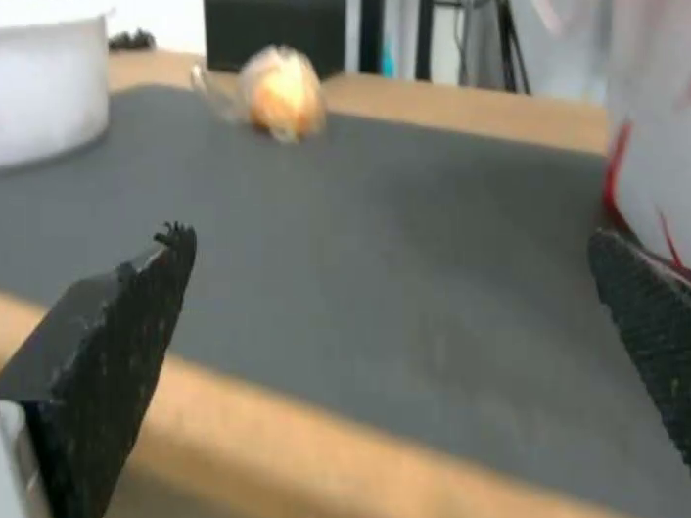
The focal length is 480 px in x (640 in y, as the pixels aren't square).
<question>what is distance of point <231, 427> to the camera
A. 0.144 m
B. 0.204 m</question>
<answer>B. 0.204 m</answer>
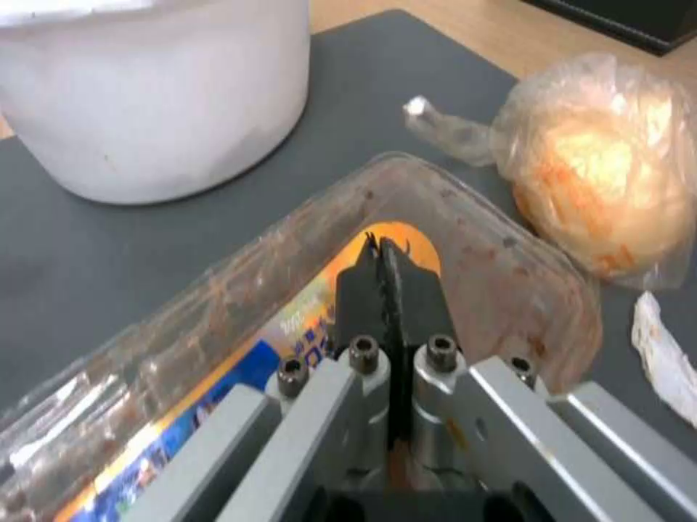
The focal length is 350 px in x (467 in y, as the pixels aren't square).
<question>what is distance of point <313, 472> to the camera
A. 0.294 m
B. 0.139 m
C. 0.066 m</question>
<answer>C. 0.066 m</answer>
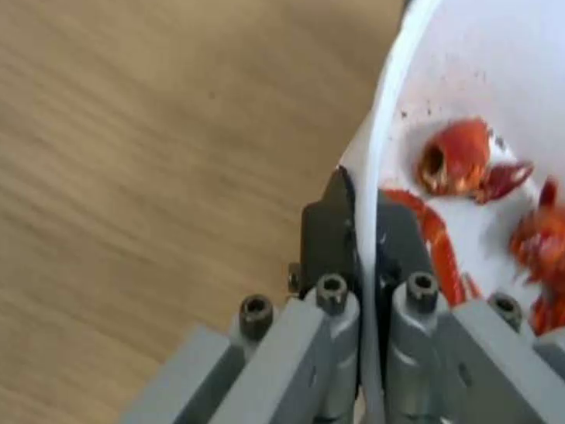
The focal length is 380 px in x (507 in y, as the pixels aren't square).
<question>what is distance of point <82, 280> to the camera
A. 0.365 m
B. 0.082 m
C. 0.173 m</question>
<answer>C. 0.173 m</answer>
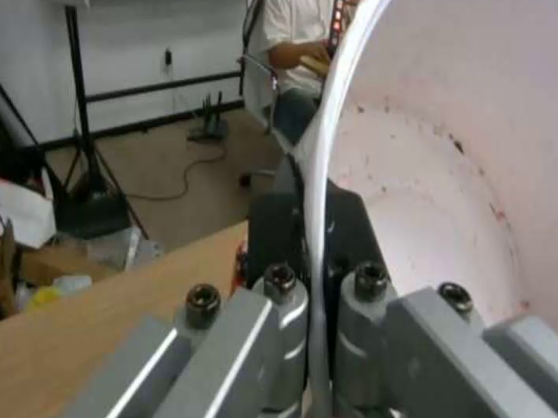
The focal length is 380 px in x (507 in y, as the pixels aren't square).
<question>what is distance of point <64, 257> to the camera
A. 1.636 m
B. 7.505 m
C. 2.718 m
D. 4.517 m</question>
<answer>A. 1.636 m</answer>
